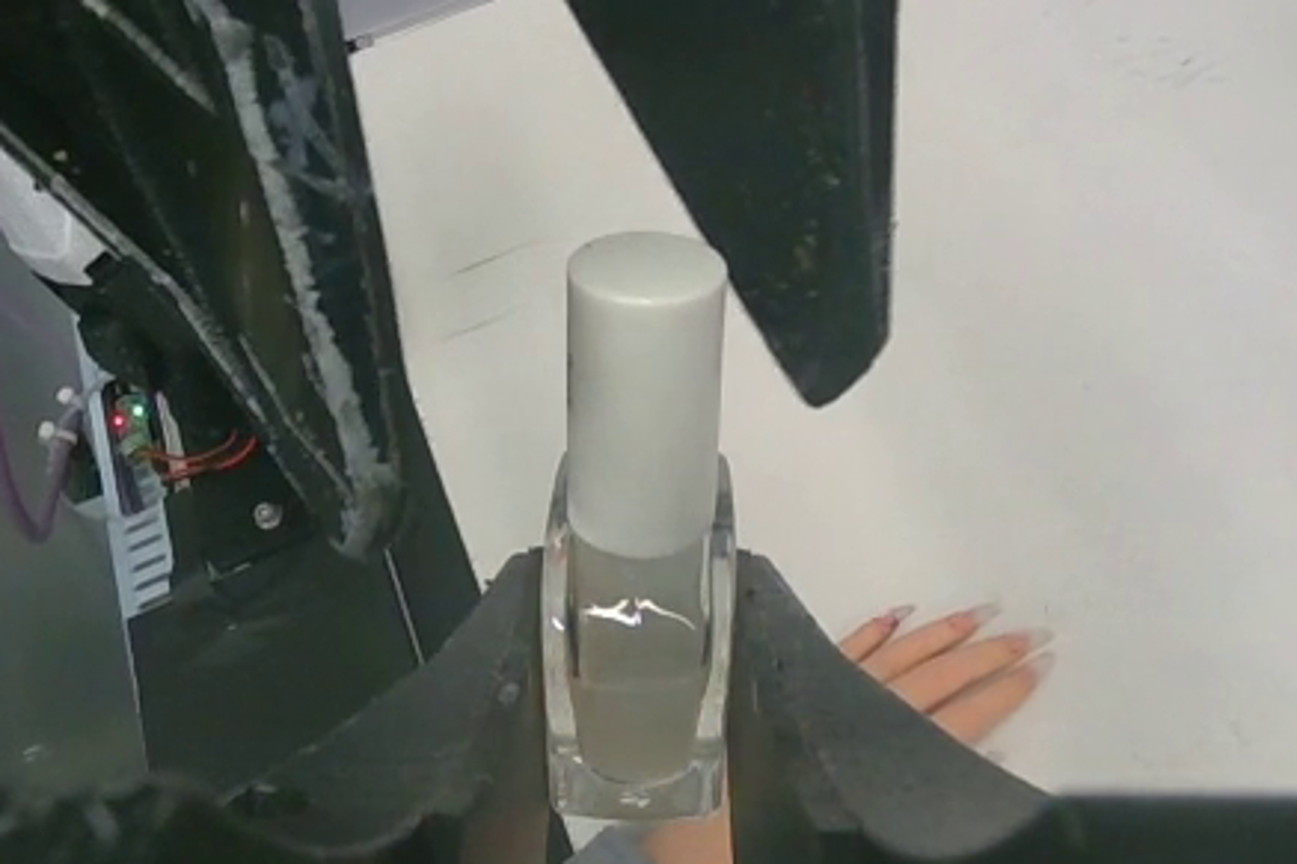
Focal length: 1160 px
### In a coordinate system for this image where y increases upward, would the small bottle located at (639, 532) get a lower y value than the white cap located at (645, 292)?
yes

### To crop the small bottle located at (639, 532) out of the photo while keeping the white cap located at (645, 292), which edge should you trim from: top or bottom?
bottom

